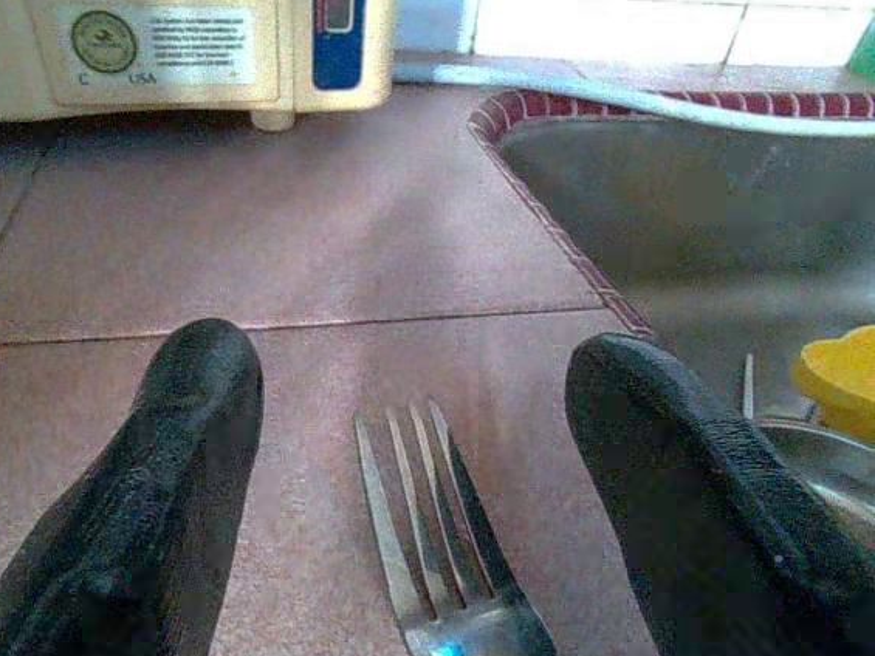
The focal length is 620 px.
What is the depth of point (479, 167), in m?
0.269
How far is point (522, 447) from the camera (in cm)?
15.0
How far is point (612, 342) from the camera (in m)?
0.100
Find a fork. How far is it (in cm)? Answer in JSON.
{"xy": [449, 608], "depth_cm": 11.6}
